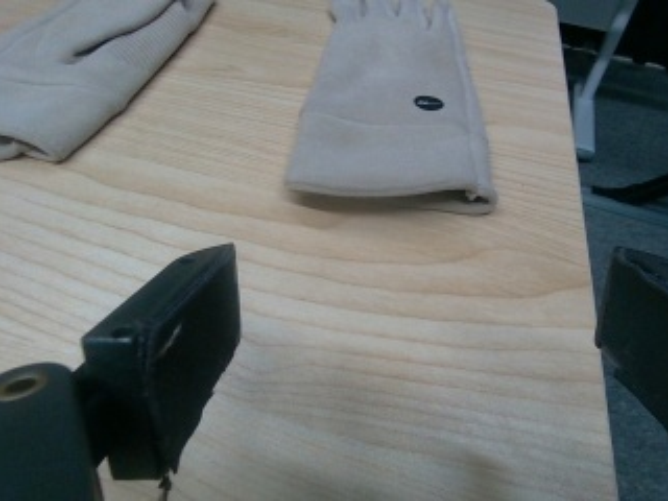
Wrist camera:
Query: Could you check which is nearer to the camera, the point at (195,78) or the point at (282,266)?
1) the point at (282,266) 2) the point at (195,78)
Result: 1
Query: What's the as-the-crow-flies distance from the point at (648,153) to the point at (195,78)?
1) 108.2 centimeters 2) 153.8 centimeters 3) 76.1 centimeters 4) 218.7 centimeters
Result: 2
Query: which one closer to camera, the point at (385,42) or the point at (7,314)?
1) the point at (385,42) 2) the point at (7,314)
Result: 2
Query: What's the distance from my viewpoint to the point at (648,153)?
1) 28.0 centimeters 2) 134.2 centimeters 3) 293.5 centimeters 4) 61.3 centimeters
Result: 2
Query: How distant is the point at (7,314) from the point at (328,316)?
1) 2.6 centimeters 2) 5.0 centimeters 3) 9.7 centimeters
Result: 3
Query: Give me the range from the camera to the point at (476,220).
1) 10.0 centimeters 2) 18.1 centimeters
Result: 2
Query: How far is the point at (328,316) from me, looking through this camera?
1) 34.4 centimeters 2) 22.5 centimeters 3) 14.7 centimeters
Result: 3
